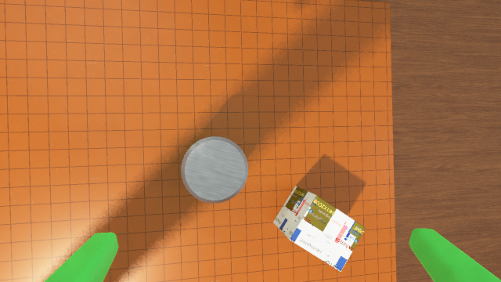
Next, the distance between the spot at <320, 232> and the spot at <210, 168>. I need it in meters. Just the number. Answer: 0.165
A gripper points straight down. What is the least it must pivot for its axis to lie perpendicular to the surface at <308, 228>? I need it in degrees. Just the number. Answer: 0
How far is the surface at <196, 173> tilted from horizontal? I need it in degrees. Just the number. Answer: 0
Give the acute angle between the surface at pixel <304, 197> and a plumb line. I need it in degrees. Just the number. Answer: 0
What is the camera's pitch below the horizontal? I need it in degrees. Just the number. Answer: 80
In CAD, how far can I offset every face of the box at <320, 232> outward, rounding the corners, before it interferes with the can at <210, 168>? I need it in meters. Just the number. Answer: 0.090
